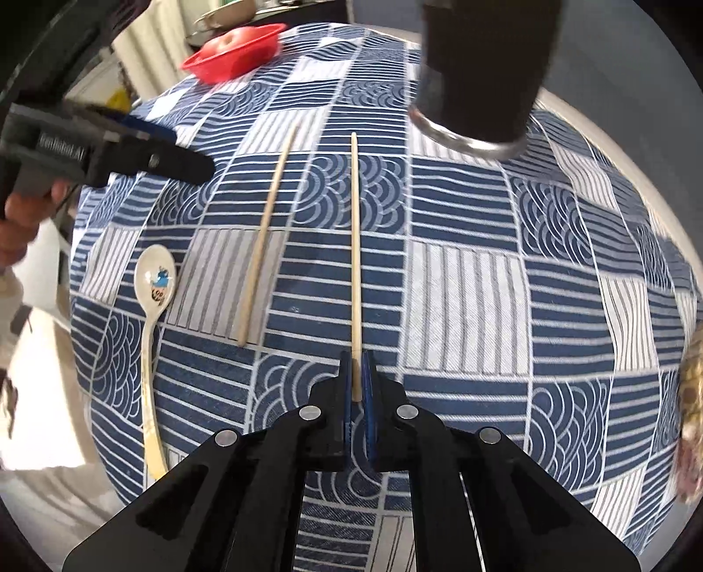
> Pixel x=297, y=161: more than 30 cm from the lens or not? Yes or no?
no
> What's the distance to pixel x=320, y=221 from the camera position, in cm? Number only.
16.3
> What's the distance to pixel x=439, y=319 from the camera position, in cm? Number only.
13.5
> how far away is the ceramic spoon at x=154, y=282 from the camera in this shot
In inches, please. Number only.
6.0
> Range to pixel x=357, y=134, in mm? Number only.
195
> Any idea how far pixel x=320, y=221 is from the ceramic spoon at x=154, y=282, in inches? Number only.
4.9
